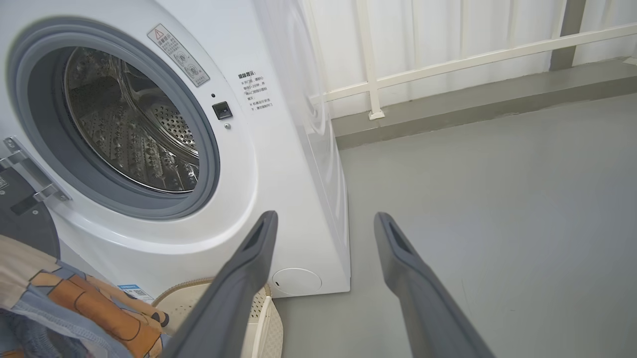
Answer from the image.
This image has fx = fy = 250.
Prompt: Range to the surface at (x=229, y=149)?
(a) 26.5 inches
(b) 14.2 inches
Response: b

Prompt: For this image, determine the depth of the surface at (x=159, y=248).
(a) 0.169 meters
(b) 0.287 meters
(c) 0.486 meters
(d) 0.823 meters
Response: c

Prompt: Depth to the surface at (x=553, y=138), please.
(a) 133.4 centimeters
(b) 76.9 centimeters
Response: b

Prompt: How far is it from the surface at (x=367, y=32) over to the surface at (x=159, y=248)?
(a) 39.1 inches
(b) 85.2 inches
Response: a

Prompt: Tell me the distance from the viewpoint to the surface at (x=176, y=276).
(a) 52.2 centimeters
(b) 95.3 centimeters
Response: a

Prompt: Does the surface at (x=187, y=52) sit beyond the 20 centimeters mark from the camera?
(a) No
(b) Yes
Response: b

